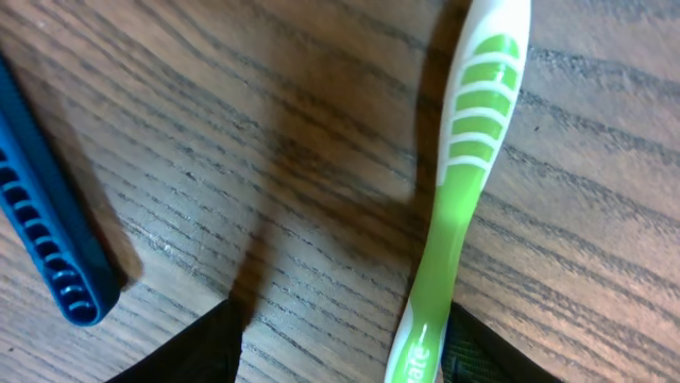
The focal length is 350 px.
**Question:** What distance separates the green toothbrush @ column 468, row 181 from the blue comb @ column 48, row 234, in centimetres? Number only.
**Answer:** 9.6

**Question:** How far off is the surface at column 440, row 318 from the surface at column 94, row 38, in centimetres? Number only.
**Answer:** 10.1

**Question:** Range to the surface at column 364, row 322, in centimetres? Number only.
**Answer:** 9.7

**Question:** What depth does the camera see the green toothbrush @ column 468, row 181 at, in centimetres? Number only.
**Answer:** 7.5

